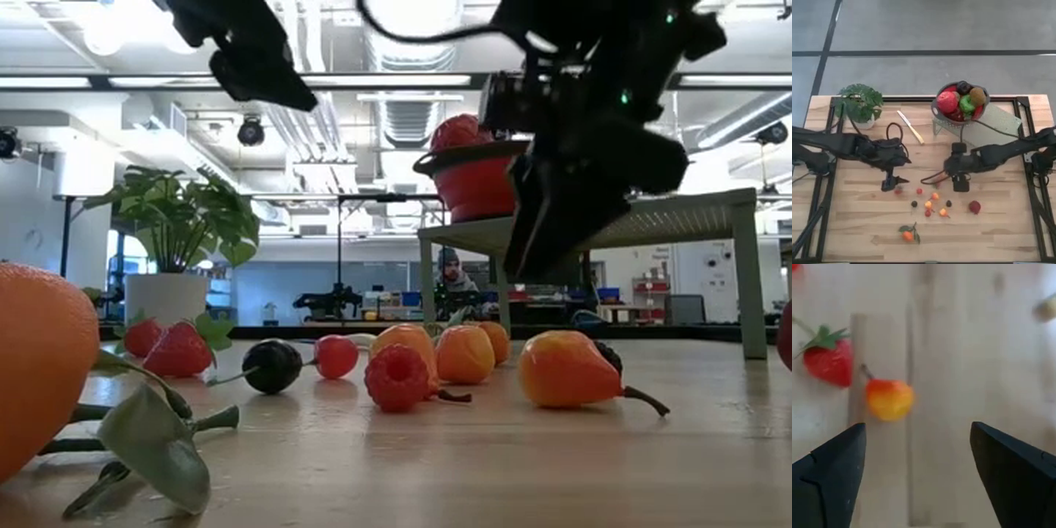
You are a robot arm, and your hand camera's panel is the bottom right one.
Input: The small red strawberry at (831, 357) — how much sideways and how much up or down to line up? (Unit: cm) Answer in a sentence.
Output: Shift 5.3 centimetres left and 2.6 centimetres up.
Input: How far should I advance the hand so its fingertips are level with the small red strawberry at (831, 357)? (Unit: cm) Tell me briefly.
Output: 4.8 centimetres in the pointing direction.
